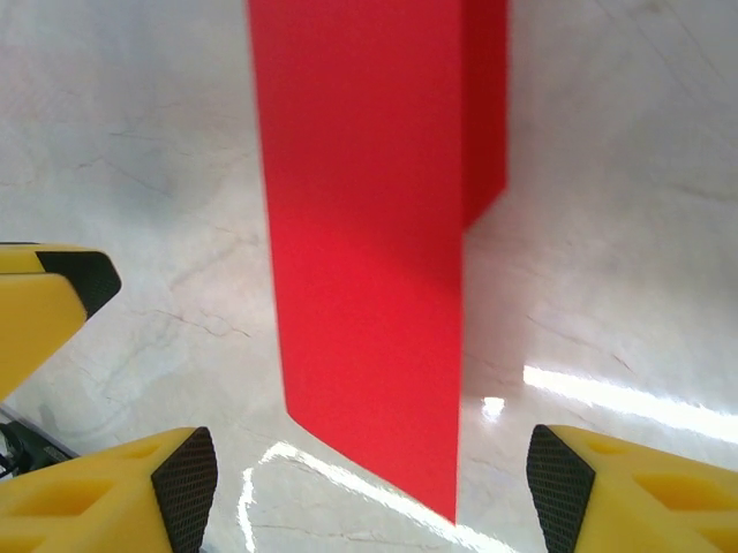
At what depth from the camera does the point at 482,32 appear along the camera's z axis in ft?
0.427

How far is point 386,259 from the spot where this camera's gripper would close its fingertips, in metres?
0.077

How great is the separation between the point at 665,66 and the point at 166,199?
0.213 metres

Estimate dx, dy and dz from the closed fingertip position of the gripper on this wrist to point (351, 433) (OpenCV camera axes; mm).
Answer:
(-7, 31, 99)

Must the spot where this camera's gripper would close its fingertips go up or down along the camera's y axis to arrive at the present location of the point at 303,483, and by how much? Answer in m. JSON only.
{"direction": "down", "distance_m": 0.067}

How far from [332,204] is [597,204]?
3.44 inches

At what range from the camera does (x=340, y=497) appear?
0.697ft

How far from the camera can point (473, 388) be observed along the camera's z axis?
0.163m

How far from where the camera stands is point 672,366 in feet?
0.419

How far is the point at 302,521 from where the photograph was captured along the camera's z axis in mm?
231

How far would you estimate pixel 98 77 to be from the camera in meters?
0.239

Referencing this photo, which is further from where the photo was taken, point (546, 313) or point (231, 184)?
point (231, 184)

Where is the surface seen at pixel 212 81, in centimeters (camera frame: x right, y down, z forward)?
(-6.6, -8.6, 19.6)

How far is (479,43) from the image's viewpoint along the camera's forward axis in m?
0.131

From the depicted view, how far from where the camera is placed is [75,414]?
352 millimetres

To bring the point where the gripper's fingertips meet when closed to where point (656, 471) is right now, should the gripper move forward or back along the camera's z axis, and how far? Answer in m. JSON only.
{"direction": "back", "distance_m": 0.024}

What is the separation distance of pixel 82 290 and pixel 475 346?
13.8cm

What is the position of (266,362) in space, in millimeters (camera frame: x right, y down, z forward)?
(-47, 41, 219)

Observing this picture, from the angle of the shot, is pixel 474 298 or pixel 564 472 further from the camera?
pixel 474 298

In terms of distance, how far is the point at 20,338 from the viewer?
0.105 meters

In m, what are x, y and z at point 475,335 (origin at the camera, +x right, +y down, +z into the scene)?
(0.039, 0.020, 0.158)

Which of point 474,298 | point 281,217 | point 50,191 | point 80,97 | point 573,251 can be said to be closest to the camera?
point 573,251

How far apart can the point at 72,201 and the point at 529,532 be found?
306 millimetres

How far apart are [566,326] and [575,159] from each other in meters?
0.051

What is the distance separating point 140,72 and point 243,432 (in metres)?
0.191

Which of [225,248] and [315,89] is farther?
[225,248]

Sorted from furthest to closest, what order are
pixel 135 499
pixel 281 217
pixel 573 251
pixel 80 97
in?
pixel 80 97
pixel 281 217
pixel 573 251
pixel 135 499
